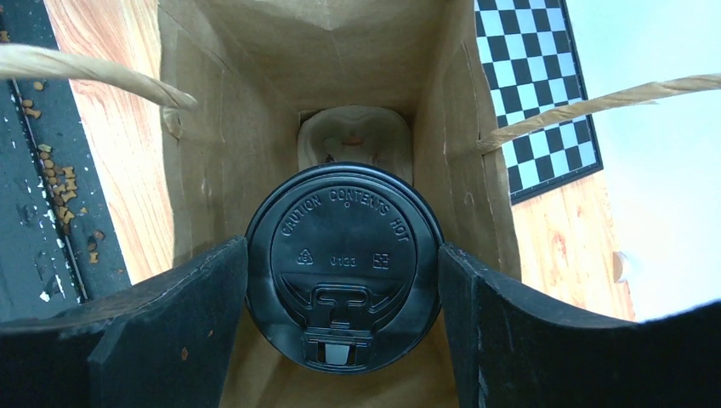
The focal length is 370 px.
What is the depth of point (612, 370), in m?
0.05
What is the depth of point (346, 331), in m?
0.14
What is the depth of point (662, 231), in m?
0.57
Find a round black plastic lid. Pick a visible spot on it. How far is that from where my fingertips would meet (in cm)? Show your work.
Where the fingertips would meet: at (342, 246), depth ≈ 14.9 cm
Round black plastic lid: at (343, 234), depth ≈ 14.3 cm
Forward = object depth - fingertip depth = 14.3 - 14.9 = -0.6 cm
Right of the fingertips ≈ 0.1 cm
Down from the fingertips ≈ -0.5 cm
Straight-line distance = √(forward² + right² + down²) = √((-0.6)² + 0.1² + (-0.5)²) = 0.8 cm
